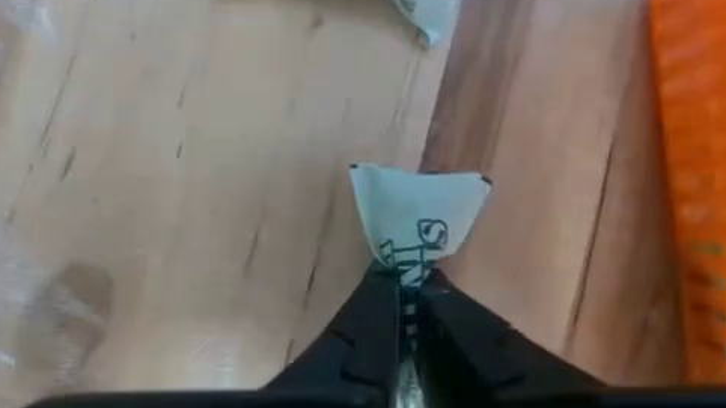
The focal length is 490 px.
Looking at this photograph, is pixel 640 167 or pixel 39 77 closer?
pixel 39 77

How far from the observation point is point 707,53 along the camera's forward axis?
0.105 m

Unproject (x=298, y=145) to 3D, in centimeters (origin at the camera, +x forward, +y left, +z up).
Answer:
(10.5, 1.4, 1.3)

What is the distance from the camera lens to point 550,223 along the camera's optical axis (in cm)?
11.4

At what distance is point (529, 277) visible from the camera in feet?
0.372

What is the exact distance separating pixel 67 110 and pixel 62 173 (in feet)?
0.042

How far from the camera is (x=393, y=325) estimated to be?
0.079 m

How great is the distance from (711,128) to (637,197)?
0.069 feet

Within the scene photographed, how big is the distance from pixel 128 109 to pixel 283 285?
49 mm

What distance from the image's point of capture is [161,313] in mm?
101

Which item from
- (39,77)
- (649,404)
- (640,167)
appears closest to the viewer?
(649,404)

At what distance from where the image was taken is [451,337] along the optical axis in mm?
74

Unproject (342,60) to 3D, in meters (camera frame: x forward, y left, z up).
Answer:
(0.106, 0.004, 0.031)

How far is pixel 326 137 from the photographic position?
0.348ft

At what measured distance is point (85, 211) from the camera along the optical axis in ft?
0.323

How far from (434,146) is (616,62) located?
0.049m

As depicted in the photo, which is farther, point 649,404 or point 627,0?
point 627,0

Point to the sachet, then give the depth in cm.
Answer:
(405, 264), 10.1 cm
